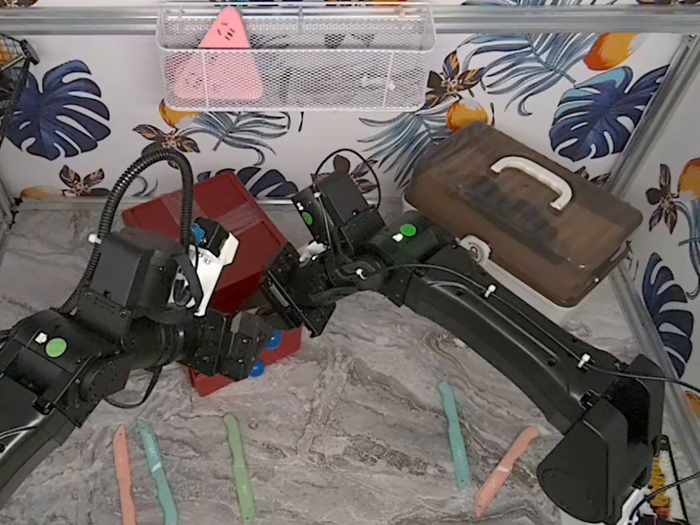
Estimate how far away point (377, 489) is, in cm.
88.8
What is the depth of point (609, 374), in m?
0.500
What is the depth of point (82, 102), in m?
1.103
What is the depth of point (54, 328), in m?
0.482
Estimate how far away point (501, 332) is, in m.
0.528
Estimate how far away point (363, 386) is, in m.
0.988
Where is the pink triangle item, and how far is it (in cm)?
(225, 68), 91.7 cm
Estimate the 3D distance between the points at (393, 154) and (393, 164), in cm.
2.3
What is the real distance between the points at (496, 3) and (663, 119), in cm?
38.0
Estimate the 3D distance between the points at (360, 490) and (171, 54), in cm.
69.9
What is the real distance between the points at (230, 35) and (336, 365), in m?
0.529
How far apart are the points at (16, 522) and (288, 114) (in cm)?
78.1
